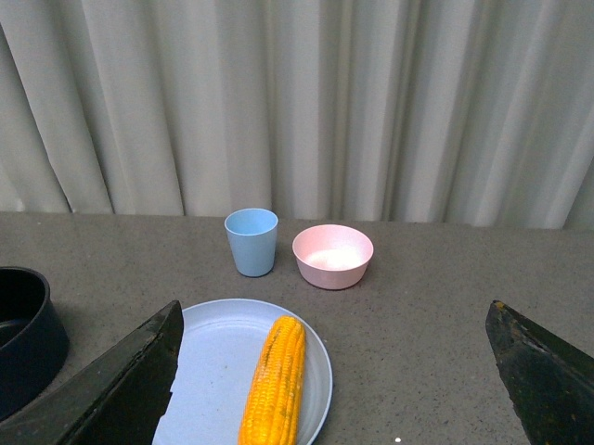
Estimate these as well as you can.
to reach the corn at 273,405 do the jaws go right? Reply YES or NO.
NO
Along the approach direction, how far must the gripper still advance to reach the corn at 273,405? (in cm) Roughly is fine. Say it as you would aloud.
twelve centimetres
